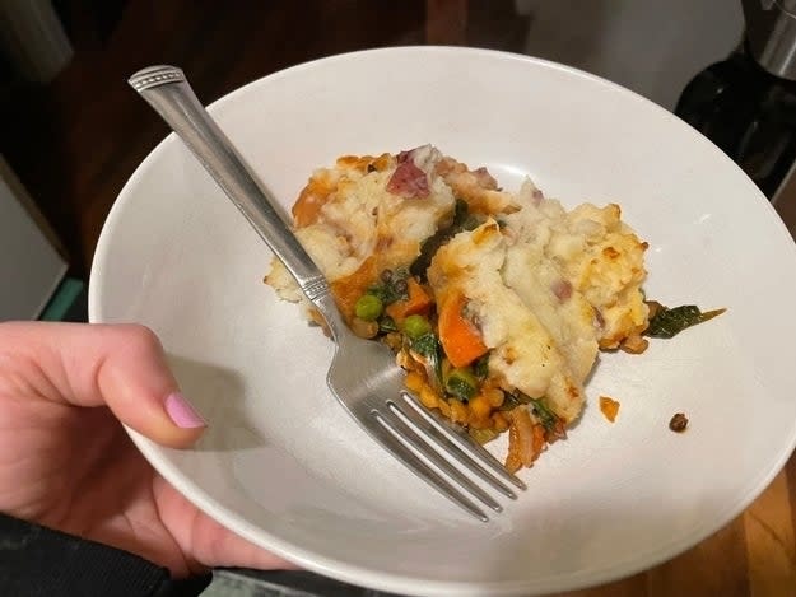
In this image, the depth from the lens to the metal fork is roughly 405 mm.
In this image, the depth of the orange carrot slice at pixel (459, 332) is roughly 392 mm.
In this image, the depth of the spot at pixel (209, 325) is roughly 412 mm.
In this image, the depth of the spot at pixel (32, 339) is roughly 364 mm.
